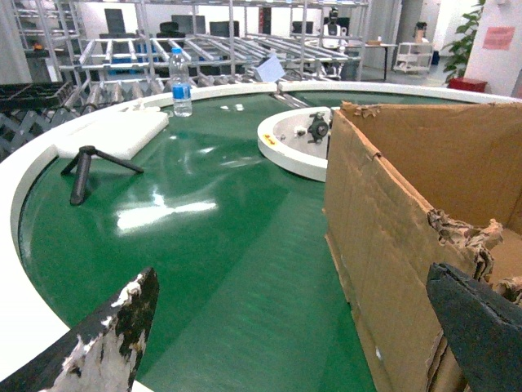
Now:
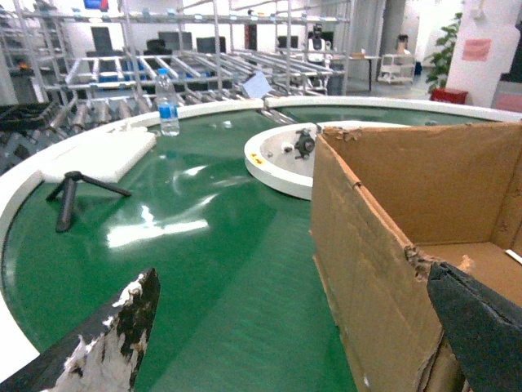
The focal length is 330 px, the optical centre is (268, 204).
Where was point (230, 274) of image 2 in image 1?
[241, 250]
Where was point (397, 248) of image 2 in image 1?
[419, 214]
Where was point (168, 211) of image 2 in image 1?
[179, 189]
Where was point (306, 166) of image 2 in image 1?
[318, 149]
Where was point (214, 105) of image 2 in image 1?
[227, 88]
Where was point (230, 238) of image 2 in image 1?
[242, 215]
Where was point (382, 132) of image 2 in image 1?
[401, 109]
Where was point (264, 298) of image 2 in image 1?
[275, 274]
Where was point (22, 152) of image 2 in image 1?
[36, 130]
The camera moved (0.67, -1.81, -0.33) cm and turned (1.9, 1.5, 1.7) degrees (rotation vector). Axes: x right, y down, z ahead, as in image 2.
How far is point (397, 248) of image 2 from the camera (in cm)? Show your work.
Same point in image 1: (419, 214)
Lens distortion: small
Corrected for the turn = (419, 214) rotated by (-1.9, -1.5, -1.7) degrees = (409, 220)
Disparity in y = 220 − 248 = -28 px
Pixels from centre = 220 − 204 = 16 px
Depth = (focal length × move down − pixels from centre × move ahead) ÷ disparity = (330 × (-1.81) − 16 × (-0.33)) ÷ (-28) = (-597.3 − (-5.28)) ÷ (-28) = -592.02 ÷ (-28) = 21.1 cm
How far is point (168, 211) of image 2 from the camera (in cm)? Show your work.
Same point in image 1: (179, 189)
Lens distortion: small
Corrected for the turn = (179, 189) rotated by (-1.9, -1.5, -1.7) degrees = (169, 203)
Disparity in y = 203 − 211 = -8 px, too small to triangulate
Depth ≈ 67.1 cm
